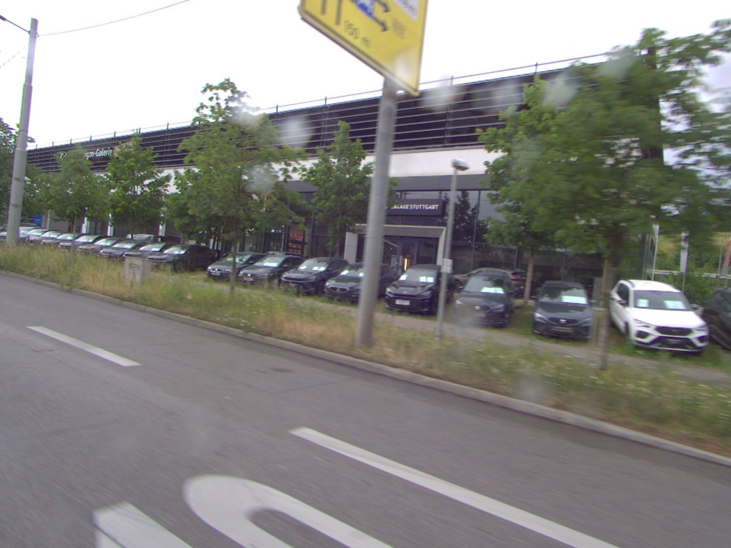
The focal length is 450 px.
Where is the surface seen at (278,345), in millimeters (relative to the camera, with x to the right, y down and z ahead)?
(-1767, 1391, 9209)

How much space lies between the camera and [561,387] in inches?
268

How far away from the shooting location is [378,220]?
8781 mm

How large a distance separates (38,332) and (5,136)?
75.7ft

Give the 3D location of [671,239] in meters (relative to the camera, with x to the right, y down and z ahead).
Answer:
(5.40, -0.58, 7.76)

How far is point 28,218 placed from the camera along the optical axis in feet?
81.5

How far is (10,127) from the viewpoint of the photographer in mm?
25226

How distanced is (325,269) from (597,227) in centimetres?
1297

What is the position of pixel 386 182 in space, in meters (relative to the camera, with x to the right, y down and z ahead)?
(0.42, -1.68, 8.73)

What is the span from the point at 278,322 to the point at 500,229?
10.00 metres

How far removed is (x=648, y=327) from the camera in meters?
11.6

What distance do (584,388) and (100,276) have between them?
1511 centimetres

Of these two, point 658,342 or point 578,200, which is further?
point 658,342

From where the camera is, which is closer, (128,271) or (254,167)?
(254,167)

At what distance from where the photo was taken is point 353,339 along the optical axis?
897cm

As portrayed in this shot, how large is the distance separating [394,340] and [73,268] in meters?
12.7

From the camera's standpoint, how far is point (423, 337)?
9.98 m

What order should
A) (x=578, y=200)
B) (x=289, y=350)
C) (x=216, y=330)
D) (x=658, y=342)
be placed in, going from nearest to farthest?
(x=578, y=200) < (x=289, y=350) < (x=216, y=330) < (x=658, y=342)

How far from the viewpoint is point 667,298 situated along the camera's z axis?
13.2 m

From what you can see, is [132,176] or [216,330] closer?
[216,330]

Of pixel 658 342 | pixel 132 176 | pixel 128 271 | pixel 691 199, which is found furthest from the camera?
pixel 132 176

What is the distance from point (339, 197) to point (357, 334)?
13.4 m

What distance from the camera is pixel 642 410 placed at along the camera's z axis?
19.8 ft
